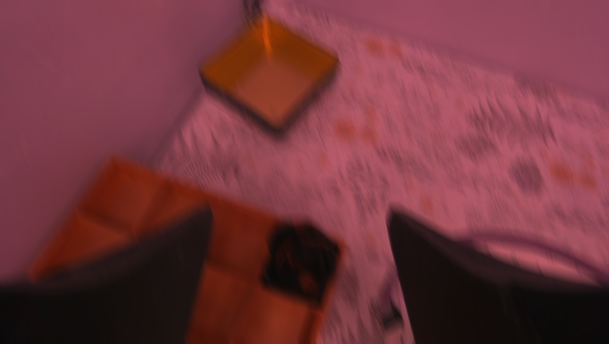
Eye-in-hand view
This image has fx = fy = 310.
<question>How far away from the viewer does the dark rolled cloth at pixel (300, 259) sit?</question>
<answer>0.375m</answer>
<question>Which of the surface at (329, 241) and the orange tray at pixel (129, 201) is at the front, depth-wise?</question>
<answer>the surface at (329, 241)</answer>
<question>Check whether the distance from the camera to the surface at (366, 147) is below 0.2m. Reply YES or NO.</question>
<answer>NO</answer>
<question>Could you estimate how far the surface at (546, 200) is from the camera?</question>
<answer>0.475m</answer>
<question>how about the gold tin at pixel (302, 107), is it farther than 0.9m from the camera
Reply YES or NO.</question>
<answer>NO</answer>
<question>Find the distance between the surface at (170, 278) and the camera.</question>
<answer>0.101m</answer>
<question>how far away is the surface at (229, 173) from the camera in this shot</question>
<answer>0.476m</answer>
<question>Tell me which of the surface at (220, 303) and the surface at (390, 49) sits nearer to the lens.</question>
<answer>the surface at (220, 303)</answer>
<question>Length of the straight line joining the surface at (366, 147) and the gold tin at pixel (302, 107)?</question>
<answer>0.121m</answer>
